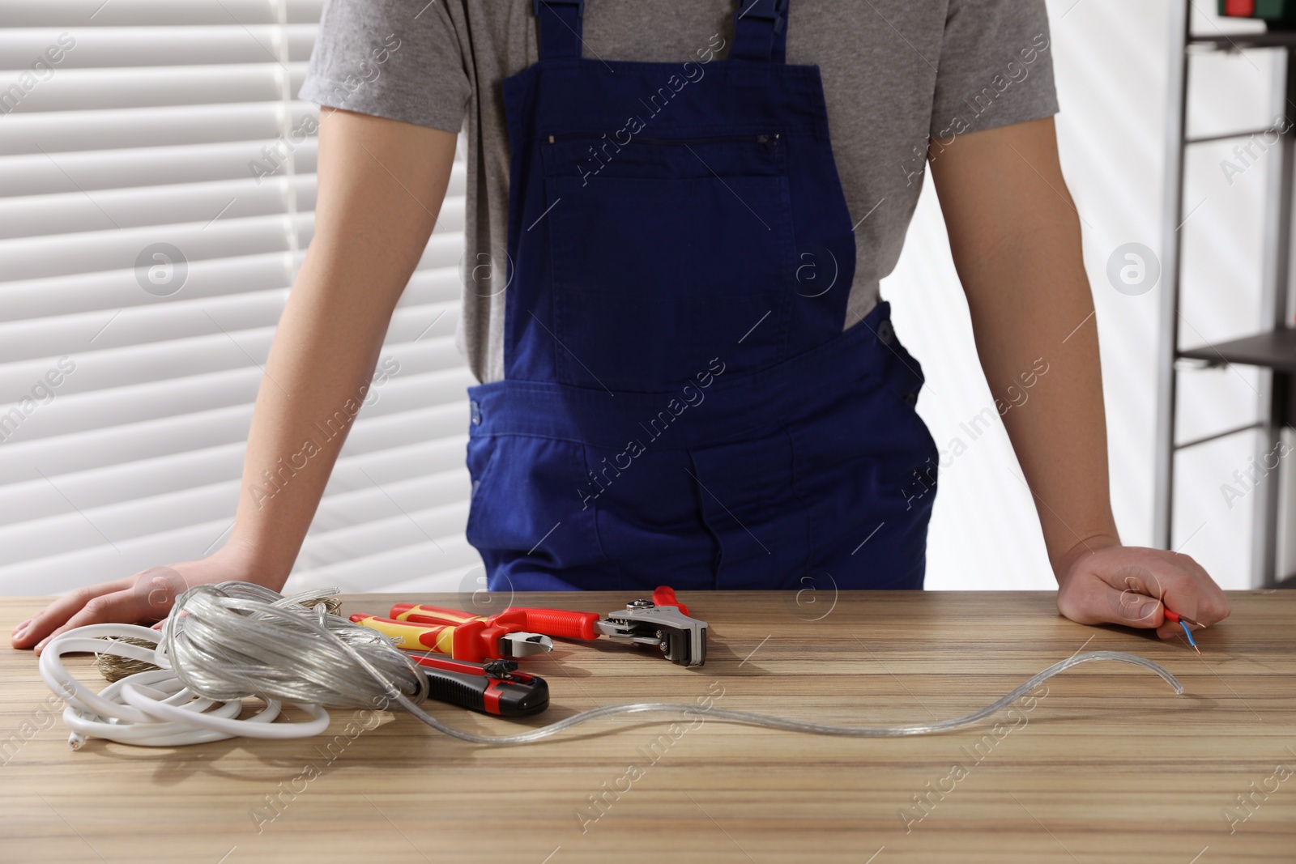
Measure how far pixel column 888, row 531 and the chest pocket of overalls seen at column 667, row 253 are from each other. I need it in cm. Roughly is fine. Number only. 33
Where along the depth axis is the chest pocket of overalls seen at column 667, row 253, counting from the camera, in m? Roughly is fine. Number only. 1.28
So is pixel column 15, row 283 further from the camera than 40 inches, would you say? yes
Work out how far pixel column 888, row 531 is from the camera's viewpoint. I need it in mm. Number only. 1378
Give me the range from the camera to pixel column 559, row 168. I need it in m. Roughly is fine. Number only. 1.28
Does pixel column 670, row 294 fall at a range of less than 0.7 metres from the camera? no
